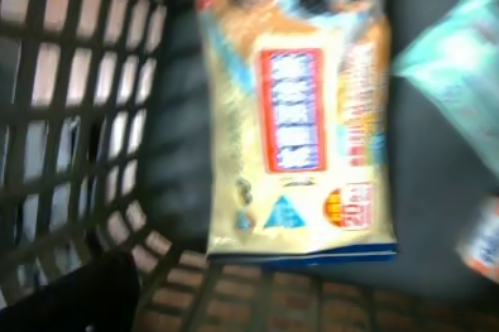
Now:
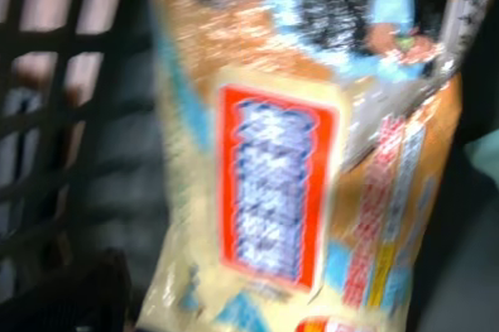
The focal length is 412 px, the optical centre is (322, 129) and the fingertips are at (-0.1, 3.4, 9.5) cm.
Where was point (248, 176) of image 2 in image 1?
[280, 102]
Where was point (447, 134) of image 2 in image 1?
[386, 46]
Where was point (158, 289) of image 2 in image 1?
[218, 222]
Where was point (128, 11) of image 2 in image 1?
[167, 35]
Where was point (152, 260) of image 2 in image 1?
[203, 210]
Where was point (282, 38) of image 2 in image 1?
[286, 16]
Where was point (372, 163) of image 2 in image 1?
[348, 71]
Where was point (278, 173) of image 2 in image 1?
[298, 94]
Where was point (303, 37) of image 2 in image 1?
[298, 13]
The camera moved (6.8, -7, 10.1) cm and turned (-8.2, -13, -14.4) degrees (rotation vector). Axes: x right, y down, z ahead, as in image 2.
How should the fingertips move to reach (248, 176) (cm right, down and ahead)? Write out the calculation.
Match in image 1: (280, 102)
Lens distortion: small
Corrected for the turn = (280, 102) rotated by (8.2, 13, 14.4) degrees = (389, 44)
Parallax in x = 389 - 248 = 141 px
Pixels from centre = 389 - 322 = 67 px
Depth = (focal length × move right - pixels from centre × move ahead) / parallax = (412 × 6.8 - 67 × 10.1) / 141 = (2801.6 - 676.7) / 141 = 2124.9 / 141 = 15.1 cm
Right of the camera = (x - centre x) × depth / focal length = (248 - 322) × 15.1 / 412 = -2.7 cm
Down from the camera = (y - centre y) × depth / focal length = (176 - 129) × 15.1 / 412 = 1.7 cm
From the fingertips = (right, down, depth) - fingertips = (-2.7, 1.7, 15.1) - (-0.1, 3.4, 9.5) = (-2.6, -1.7, 5.6) cm
Would closing now pinch that exact spot? no
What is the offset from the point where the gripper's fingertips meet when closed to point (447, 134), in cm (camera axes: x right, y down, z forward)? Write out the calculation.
Match in image 1: (386, 46)
Lens distortion: small
Corrected for the turn = (386, 46) rotated by (8.2, 13, 14.4) degrees = (520, 8)
Parallax in y = 8 - 134 = -126 px
Pixels from centre = 8 - 129 = -121 px
Depth = (focal length × move down - pixels from centre × move ahead) / parallax = (412 × (-7) - (-121) × 10.1) / (-126) = (-2884 - (-1222.1)) / (-126) = -1661.9 / (-126) = 13.2 cm
Right of the camera = (x - centre x) × depth / focal length = (447 - 322) × 13.2 / 412 = 4.0 cm
Down from the camera = (y - centre y) × depth / focal length = (134 - 129) × 13.2 / 412 = 0.2 cm
From the fingertips = (right, down, depth) - fingertips = (4.0, 0.2, 13.2) - (-0.1, 3.4, 9.5) = (4.1, -3.2, 3.7) cm
Would closing now pinch that exact spot? no
